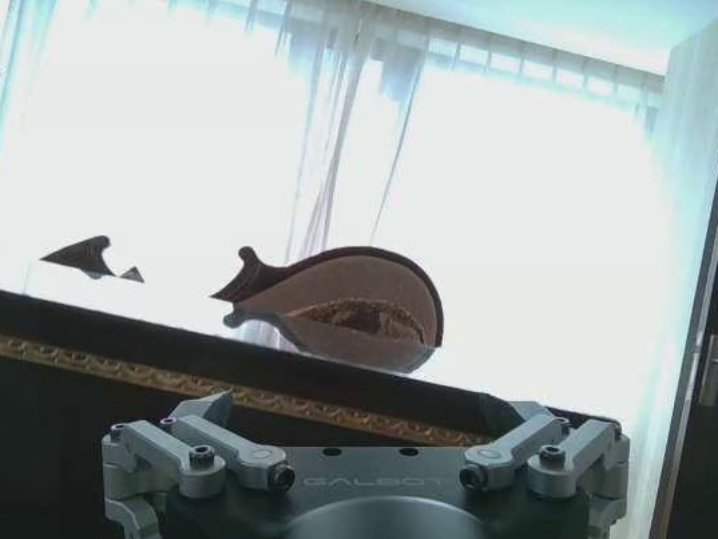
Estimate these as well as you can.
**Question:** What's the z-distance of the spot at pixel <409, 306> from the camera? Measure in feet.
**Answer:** Around 6.6 ft

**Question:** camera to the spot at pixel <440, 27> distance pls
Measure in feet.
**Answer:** Around 9.3 ft

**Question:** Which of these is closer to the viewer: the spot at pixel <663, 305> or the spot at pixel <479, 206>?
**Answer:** The spot at pixel <663, 305>

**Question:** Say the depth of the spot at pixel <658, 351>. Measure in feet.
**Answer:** Around 6.7 ft

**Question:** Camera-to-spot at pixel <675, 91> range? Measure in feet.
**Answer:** Around 7.5 ft

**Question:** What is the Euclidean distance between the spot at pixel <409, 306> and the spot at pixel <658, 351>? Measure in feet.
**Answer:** Around 3.2 ft

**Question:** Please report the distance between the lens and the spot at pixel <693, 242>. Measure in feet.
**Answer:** Around 6.5 ft

